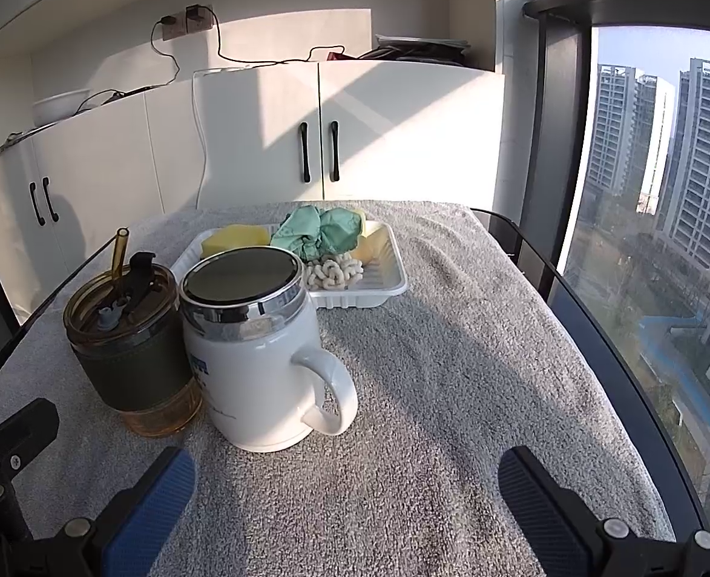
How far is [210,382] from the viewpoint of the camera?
20.1 centimetres

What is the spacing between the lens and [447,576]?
0.16 metres

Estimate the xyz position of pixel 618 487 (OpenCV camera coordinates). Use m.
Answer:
(0.198, 0.136, 0.192)

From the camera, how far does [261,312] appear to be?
0.623ft

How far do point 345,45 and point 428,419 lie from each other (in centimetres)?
109.8

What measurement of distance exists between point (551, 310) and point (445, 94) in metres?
0.52

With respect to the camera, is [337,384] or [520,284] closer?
[337,384]

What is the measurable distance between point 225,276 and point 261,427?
9.7cm

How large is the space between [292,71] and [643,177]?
2.533ft

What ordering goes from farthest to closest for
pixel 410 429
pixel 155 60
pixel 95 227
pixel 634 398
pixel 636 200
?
pixel 155 60 > pixel 95 227 > pixel 636 200 > pixel 634 398 > pixel 410 429

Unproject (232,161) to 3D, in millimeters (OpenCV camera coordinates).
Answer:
(-262, -284, 746)

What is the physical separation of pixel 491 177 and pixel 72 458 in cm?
86.5

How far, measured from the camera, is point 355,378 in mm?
299

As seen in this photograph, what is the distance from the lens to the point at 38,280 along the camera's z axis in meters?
0.85

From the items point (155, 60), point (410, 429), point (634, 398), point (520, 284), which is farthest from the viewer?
point (155, 60)

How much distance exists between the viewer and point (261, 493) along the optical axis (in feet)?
0.68

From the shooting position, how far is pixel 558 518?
0.199 feet

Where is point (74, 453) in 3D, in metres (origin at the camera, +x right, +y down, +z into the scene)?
(-0.230, 0.124, 0.216)

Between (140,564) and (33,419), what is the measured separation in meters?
0.09

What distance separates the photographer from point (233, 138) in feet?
2.36

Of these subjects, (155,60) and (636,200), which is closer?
(636,200)

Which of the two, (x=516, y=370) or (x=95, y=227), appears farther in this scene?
(x=95, y=227)

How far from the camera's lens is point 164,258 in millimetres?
514
